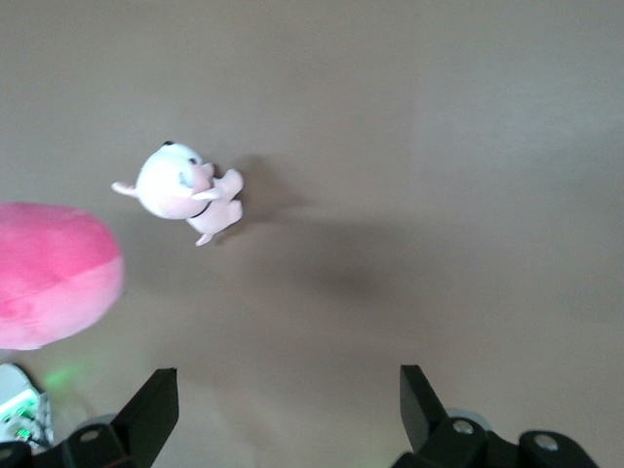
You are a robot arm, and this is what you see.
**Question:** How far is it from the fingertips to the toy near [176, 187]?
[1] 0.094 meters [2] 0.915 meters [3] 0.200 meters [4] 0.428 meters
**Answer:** 4

